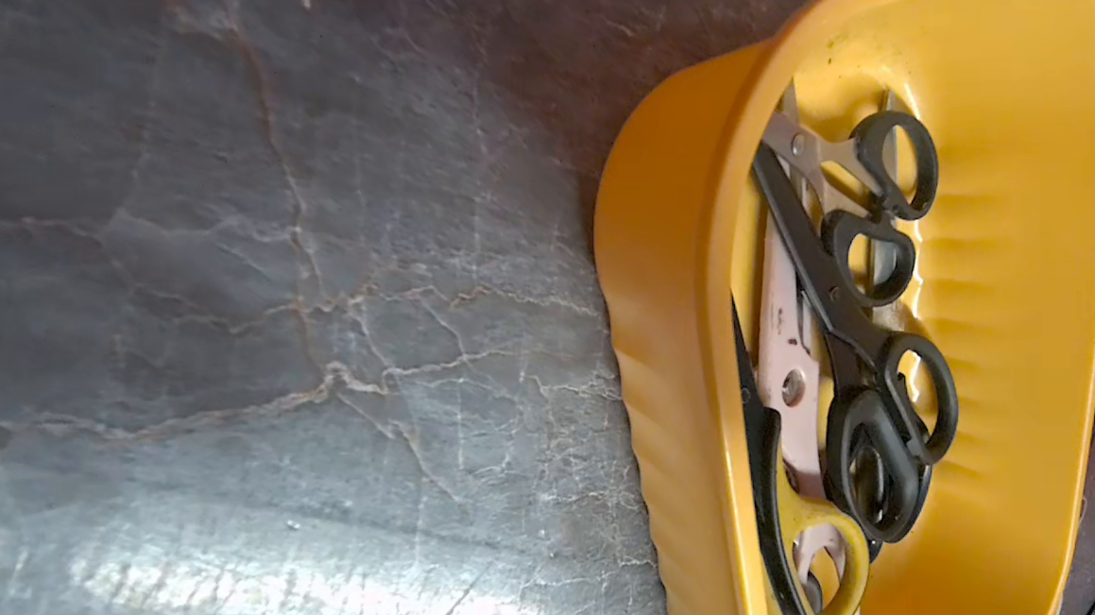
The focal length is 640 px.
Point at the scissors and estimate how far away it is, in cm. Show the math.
Location: (884, 452)
Endpoints: (842, 145), (876, 541)
Apparent size = √((876 − 842)² + (541 − 145)²) = 397 px
Actual size ≈ 13.7 cm
Depth = focal length × actual size / apparent size = 640 × 13.7 / 397 = 22.1 cm
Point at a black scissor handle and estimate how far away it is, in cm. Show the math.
Location: (878, 125)
Endpoints: (882, 110), (918, 218)
Apparent size = √((918 − 882)² + (218 − 110)²) = 114 px
Actual size ≈ 3.9 cm
Depth = focal length × actual size / apparent size = 640 × 3.9 / 114 = 21.9 cm
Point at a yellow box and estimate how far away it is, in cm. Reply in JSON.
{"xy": [991, 30], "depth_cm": 18.2}
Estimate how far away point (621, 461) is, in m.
0.196
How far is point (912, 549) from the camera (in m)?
0.290
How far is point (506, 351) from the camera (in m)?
0.165
